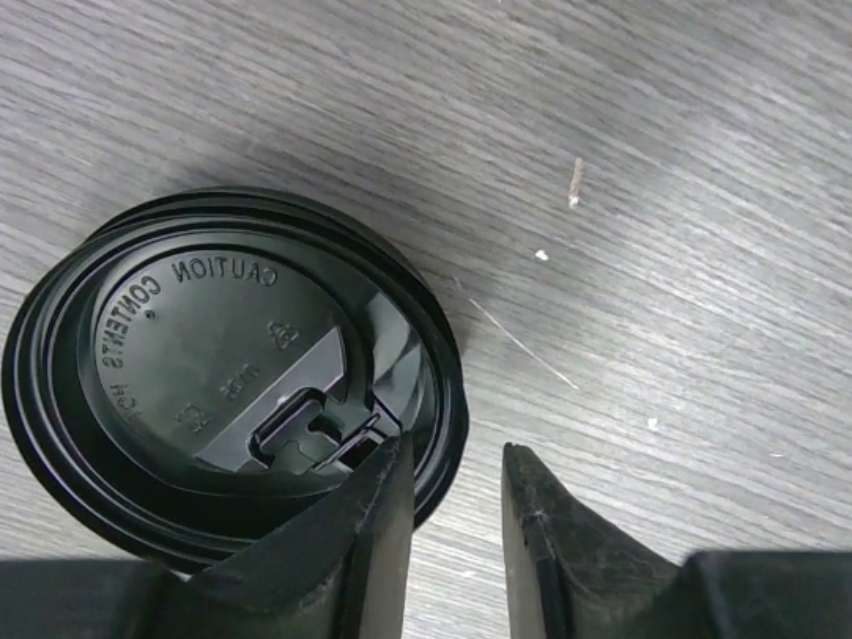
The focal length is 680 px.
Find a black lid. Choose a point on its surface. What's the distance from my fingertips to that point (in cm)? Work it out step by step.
Where the fingertips would meet: pixel (454, 457), depth: about 14.9 cm
Black lid: pixel (232, 347), depth: about 14.3 cm
Forward = object depth - fingertip depth = 14.3 - 14.9 = -0.6 cm
Right of the fingertips: about -4.7 cm
Down from the fingertips: about -2.4 cm
Distance = sqrt(forward^2 + right^2 + down^2) = sqrt((-0.6)^2 + (-4.7)^2 + (-2.4)^2) = 5.3 cm
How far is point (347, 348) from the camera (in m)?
0.146
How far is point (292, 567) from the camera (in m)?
0.079
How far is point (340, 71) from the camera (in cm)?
13.9
